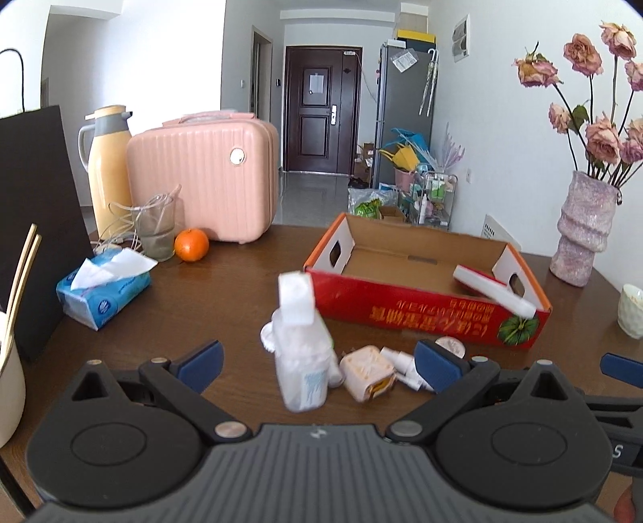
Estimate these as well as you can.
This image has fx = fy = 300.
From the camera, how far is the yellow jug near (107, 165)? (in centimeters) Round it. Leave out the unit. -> 51
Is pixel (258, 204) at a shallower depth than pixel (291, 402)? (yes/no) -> no
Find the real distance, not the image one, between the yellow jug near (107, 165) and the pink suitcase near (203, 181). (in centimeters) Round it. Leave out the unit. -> 26
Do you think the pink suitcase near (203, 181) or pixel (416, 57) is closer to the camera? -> pink suitcase near (203, 181)
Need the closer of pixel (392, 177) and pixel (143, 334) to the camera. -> pixel (143, 334)
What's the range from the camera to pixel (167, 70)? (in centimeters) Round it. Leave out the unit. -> 215
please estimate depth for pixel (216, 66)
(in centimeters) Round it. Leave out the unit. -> 214
